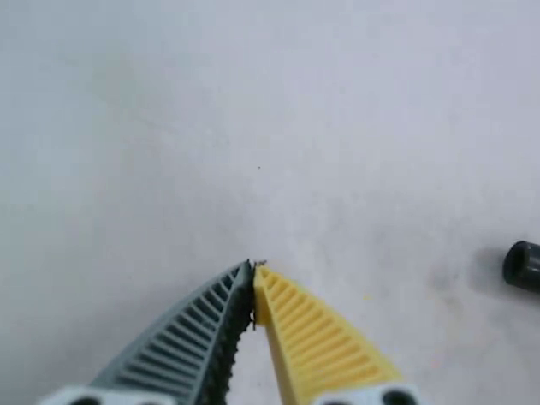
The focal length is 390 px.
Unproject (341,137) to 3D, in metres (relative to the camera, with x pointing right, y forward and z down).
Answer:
(0.032, 0.173, -0.029)

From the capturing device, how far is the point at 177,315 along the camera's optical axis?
10.1 cm

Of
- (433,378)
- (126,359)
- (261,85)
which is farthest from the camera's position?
(261,85)

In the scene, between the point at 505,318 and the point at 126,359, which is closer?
the point at 126,359

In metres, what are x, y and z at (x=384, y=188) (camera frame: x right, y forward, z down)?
(0.049, 0.166, -0.006)

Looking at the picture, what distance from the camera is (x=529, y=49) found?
0.591 ft

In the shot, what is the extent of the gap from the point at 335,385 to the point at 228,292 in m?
0.04

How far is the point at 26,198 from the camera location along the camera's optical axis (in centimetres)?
17.2

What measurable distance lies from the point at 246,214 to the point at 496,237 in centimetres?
10.3

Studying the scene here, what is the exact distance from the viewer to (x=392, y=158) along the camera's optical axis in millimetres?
169

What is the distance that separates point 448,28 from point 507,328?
136 millimetres

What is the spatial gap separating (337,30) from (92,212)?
0.14 m

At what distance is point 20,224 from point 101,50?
0.09m

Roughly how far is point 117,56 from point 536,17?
0.666 ft

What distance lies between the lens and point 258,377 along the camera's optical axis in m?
0.15

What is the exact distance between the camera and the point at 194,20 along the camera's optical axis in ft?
0.63

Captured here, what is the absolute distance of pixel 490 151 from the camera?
16.8 centimetres

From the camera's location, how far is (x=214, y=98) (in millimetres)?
181

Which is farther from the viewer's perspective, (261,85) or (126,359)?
(261,85)

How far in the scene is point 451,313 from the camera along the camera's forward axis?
5.95 inches

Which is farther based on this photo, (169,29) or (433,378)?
(169,29)

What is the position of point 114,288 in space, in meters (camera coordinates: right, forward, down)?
(-0.064, 0.160, 0.035)

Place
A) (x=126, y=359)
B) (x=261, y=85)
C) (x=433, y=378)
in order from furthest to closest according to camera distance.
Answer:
(x=261, y=85) → (x=433, y=378) → (x=126, y=359)
